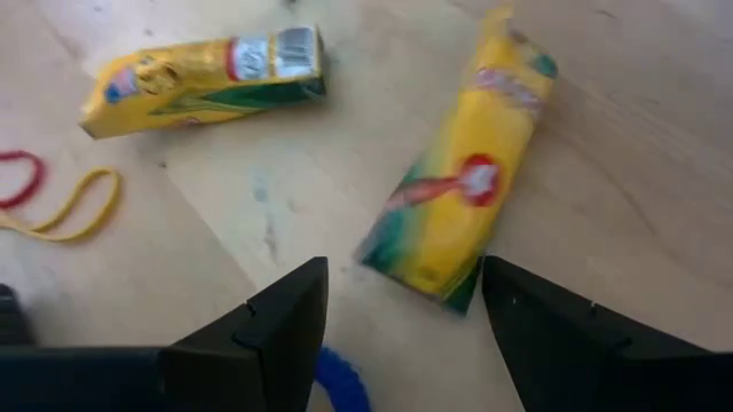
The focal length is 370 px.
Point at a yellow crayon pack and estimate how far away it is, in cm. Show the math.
Location: (204, 81)
Endpoints: (88, 98), (322, 65)
Size in pixels = √((322 - 88)² + (98 - 65)²) = 236 px
True size ≈ 9.1 cm
Distance = focal length × true size / size in pixels = 370 × 9.1 / 236 = 14.3 cm
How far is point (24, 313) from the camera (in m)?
0.141
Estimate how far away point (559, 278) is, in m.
0.114
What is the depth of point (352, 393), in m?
0.106
